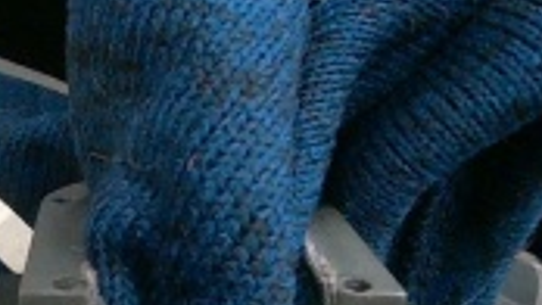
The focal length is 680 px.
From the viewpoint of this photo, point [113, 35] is 8 cm away.
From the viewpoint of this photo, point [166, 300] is 8 cm away.
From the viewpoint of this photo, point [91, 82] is 9 cm away.
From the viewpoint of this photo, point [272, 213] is 8 cm away.
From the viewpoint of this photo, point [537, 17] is 9 cm away.
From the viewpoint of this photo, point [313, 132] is 9 cm away.
